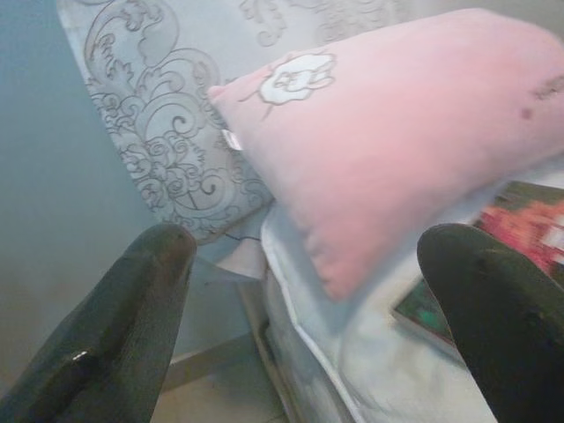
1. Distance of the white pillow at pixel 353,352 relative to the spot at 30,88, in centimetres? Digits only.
58.8
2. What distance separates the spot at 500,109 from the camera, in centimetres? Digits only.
35.7
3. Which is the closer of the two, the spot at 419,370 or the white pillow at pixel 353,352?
spot at 419,370
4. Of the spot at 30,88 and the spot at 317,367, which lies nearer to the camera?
spot at 317,367
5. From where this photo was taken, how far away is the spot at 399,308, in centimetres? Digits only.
29.3
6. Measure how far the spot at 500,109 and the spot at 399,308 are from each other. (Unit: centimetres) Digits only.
22.8
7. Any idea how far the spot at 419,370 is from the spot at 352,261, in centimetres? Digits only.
10.6
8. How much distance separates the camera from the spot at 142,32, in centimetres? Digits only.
43.9
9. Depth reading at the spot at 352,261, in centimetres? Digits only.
33.0
